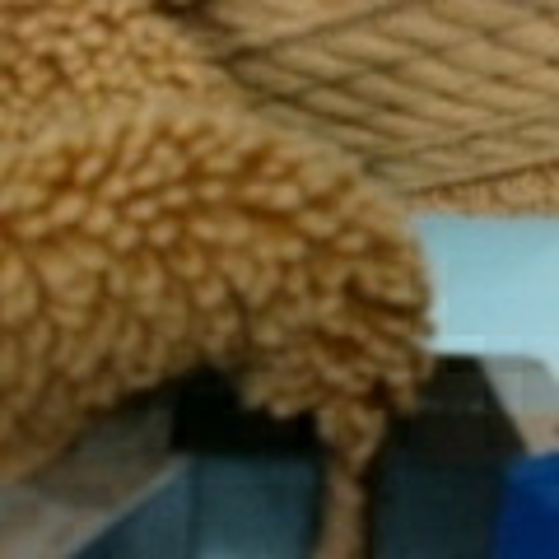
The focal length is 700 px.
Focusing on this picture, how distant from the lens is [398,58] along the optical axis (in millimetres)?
97

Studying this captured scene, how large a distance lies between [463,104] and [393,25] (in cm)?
1.6

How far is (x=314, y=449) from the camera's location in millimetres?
59

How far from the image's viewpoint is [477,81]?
0.10 metres

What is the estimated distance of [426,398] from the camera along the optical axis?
6.2cm

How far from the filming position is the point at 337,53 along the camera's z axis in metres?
0.10

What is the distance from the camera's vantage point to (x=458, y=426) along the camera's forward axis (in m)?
0.06

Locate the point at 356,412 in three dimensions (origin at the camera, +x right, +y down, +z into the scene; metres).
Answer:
(0.004, 0.009, 0.058)

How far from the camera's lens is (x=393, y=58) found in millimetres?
97

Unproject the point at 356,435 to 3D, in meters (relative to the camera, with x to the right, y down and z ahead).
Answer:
(0.004, 0.011, 0.059)

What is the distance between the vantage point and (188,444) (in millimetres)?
57

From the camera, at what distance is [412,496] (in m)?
0.06

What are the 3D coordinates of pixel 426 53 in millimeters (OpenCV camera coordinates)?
(17, -34, 96)
